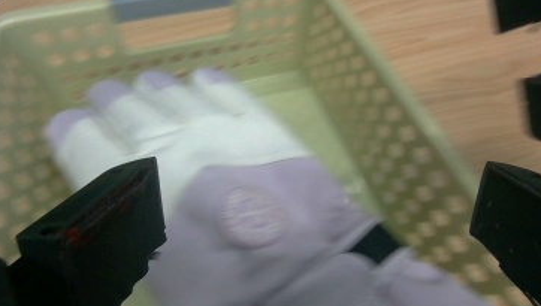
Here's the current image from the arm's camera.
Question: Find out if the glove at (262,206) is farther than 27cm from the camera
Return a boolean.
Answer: False

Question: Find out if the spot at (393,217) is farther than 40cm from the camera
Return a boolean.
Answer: False

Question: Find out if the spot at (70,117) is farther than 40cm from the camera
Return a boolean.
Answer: False

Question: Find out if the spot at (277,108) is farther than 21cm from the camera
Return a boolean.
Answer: True

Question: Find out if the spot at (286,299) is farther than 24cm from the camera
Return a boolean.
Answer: False

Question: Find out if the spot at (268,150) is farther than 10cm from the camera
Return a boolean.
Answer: True

